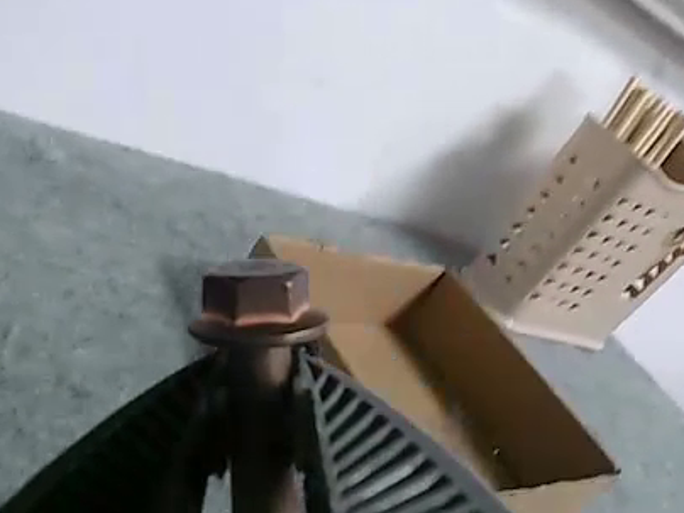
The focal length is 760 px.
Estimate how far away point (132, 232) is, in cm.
41.2
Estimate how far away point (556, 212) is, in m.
0.56
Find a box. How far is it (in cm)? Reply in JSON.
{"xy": [408, 332], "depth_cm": 48.8}
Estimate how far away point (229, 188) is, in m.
0.52
